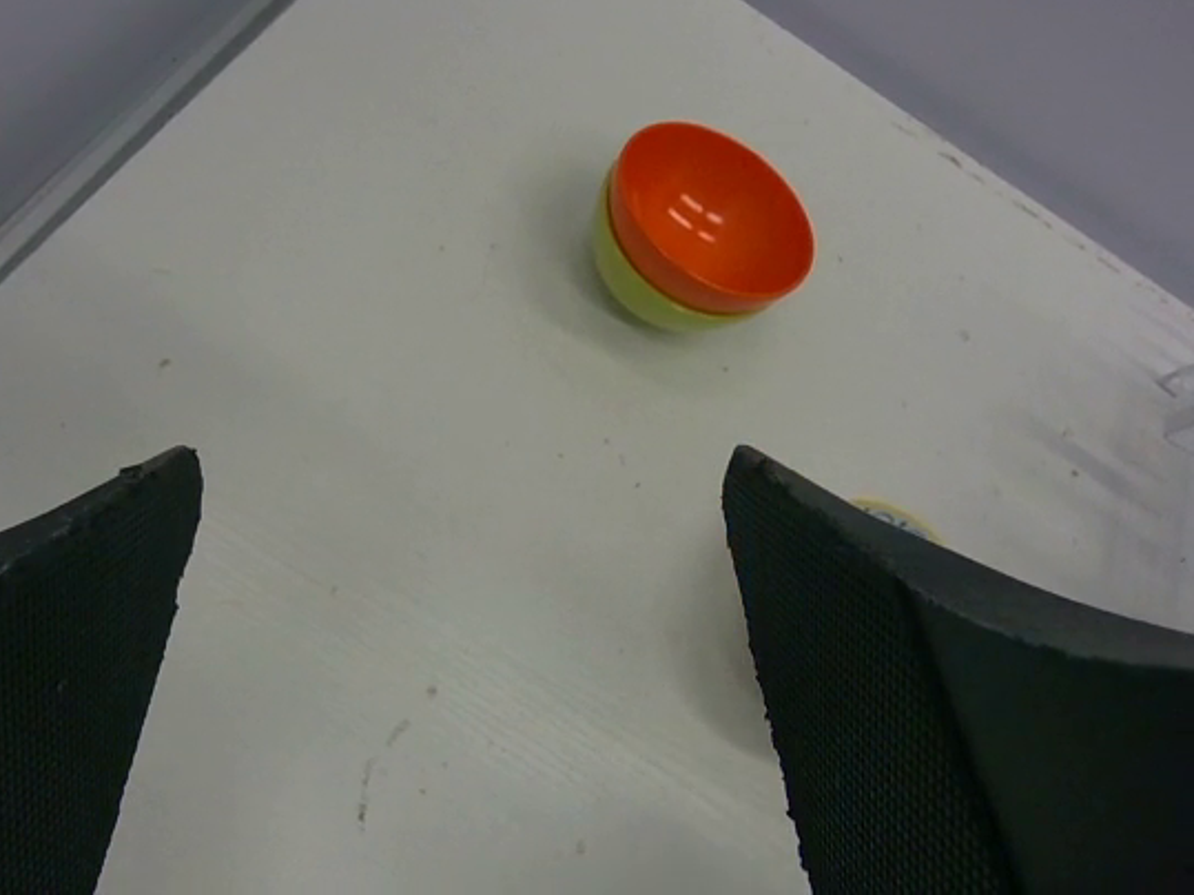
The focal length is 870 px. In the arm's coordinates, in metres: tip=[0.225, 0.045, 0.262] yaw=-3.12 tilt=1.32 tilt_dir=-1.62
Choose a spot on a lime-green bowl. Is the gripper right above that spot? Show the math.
Lime-green bowl: pixel (645, 302)
Spot straight below the gripper: (303, 686)
Offset right in the image: about 0.148 m
Offset up in the image: about 0.183 m
Image right, in the arm's axes = (cos(yaw), sin(yaw)) = (cos(-3.12), sin(-3.12)) = (-1.000, -0.022)
Image up, in the arm's axes = (-sin(yaw), cos(yaw)) = (0.022, -1.000)
Move = offset right * image right + offset up * image up = 0.148 * (-1.000, -0.022) + 0.183 * (0.022, -1.000) = (-0.144, -0.186) m
New position = tip + move = (0.225, 0.045) + (-0.144, -0.186) = (0.081, -0.141) m
Length of the move = sqrt((-0.144)^2 + (-0.186)^2) = 0.235 m
Lined up (within 0.02 m)? 0.235 >= 0.02, so no
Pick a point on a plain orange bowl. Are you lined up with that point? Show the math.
Plain orange bowl: pixel (709, 220)
Spot straight below the gripper: (303, 686)
Offset right in the image: about 0.189 m
Offset up in the image: about 0.241 m
Image right, in the arm's axes = (cos(yaw), sin(yaw)) = (cos(-3.12), sin(-3.12)) = (-1.000, -0.022)
Image up, in the arm's axes = (-sin(yaw), cos(yaw)) = (0.022, -1.000)
Move = offset right * image right + offset up * image up = 0.189 * (-1.000, -0.022) + 0.241 * (0.022, -1.000) = (-0.184, -0.245) m
New position = tip + move = (0.225, 0.045) + (-0.184, -0.245) = (0.041, -0.200) m
Length of the move = sqrt((-0.184)^2 + (-0.245)^2) = 0.306 m
Lined up (within 0.02 m)? 0.306 >= 0.02, so no
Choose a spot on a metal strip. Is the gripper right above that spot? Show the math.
Metal strip: pixel (118, 142)
Spot straight below the gripper: (303, 686)
Offset right in the image: about -0.122 m
Offset up in the image: about 0.266 m
Image right, in the arm's axes = (cos(yaw), sin(yaw)) = (cos(-3.12), sin(-3.12)) = (-1.000, -0.022)
Image up, in the arm's axes = (-sin(yaw), cos(yaw)) = (0.022, -1.000)
Move = offset right * image right + offset up * image up = -0.122 * (-1.000, -0.022) + 0.266 * (0.022, -1.000) = (0.128, -0.263) m
New position = tip + move = (0.225, 0.045) + (0.128, -0.263) = (0.353, -0.218) m
Length of the move = sqrt(0.128^2 + (-0.263)^2) = 0.292 m
Lined up (within 0.02 m)? 0.292 >= 0.02, so no
